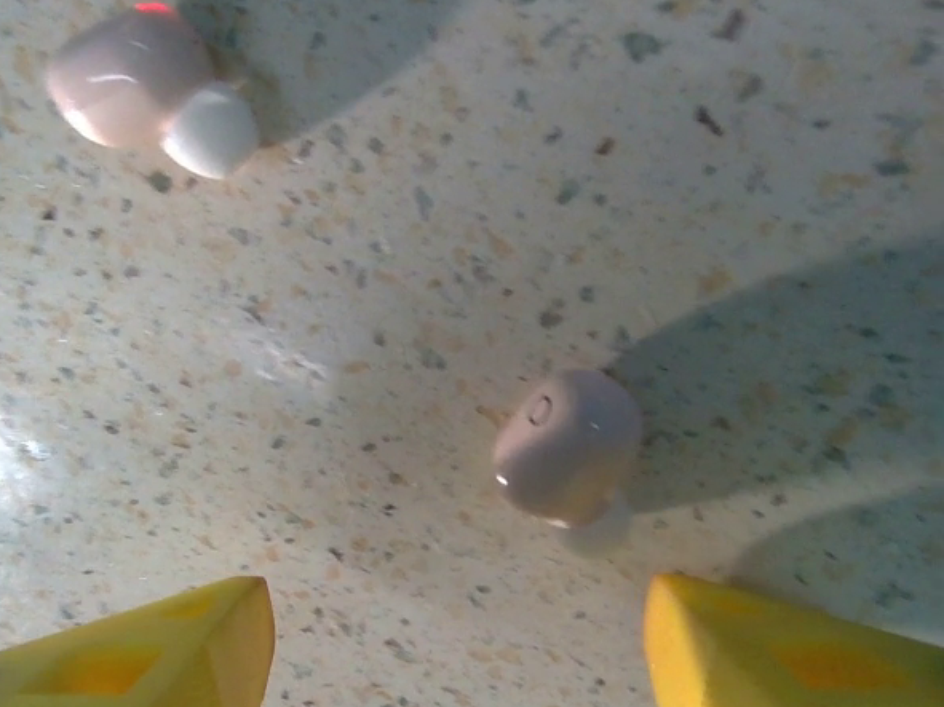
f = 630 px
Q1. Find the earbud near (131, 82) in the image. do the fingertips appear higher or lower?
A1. The fingertips are lower in the image.

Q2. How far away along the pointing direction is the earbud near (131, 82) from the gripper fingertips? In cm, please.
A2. Around 1.8 cm forward.

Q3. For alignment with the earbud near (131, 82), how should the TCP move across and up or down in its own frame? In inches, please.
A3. Move 1.6 in to the left and 2.8 in up.

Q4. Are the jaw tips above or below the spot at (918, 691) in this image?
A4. The jaw tips appear above the spot at (918, 691) in the image.

